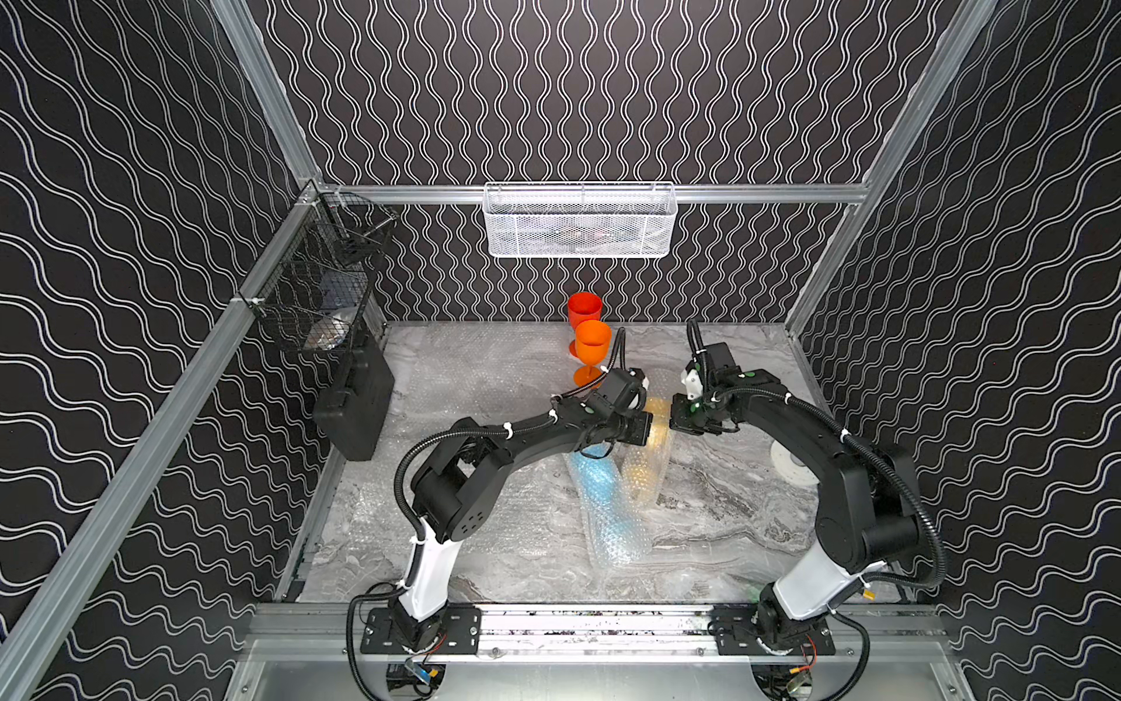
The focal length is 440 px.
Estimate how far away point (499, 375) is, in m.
1.110
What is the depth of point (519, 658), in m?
0.747
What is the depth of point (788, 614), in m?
0.641
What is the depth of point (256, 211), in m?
0.782
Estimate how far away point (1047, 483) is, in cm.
58.4
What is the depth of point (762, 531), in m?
0.874
